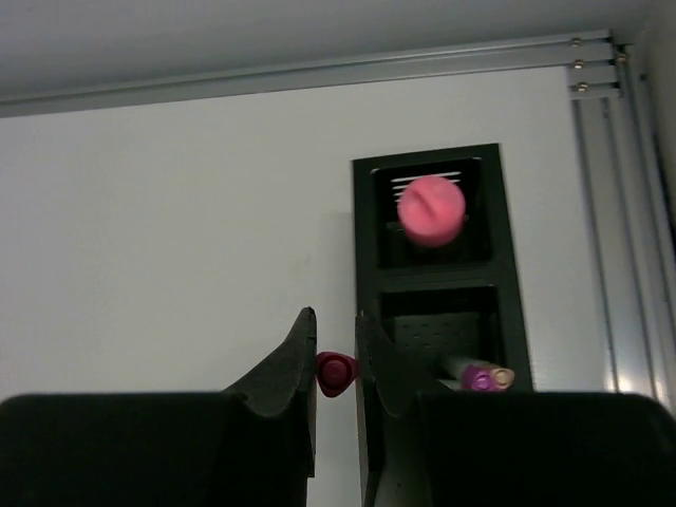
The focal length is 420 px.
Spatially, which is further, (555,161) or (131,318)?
(131,318)

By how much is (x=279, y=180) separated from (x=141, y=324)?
0.715ft

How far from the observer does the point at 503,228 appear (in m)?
0.274

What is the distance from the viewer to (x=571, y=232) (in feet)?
1.287

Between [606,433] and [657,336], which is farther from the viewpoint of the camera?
[657,336]

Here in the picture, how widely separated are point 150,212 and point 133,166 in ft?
0.237

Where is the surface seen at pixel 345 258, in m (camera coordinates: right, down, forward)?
(0.000, 0.000, 0.425)

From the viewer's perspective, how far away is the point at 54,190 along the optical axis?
52.2cm

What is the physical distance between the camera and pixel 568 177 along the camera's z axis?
40.7 centimetres

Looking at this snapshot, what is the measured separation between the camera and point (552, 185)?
40.8cm

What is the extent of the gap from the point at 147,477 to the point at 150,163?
0.542 m

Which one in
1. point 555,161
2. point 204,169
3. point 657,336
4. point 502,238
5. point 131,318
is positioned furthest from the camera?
point 204,169

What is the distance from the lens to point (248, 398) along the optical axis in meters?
0.073

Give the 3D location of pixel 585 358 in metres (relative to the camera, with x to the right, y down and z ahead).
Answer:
(0.210, 0.088, 0.361)

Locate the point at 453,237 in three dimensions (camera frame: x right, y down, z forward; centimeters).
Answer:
(7.3, -1.5, 28.2)

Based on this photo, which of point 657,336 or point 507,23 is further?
point 507,23

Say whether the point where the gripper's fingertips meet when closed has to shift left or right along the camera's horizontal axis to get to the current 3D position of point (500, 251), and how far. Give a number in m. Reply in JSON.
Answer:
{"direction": "right", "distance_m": 0.103}

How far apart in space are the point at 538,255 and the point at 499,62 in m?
0.233

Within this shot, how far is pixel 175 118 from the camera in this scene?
51.6 cm

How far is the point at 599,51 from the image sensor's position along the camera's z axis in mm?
454

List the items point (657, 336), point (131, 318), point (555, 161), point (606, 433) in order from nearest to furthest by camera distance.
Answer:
point (606, 433)
point (657, 336)
point (555, 161)
point (131, 318)

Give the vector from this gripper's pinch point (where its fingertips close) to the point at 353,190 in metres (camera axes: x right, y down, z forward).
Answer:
(0.008, -0.071, 0.154)

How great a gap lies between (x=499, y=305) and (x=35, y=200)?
56.7 cm

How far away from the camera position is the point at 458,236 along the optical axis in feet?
0.955

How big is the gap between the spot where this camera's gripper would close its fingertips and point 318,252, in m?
0.286

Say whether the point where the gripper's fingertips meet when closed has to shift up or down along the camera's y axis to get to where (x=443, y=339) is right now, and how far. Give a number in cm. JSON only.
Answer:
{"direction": "down", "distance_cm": 4.9}

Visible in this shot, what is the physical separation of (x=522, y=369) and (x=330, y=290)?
21.3cm
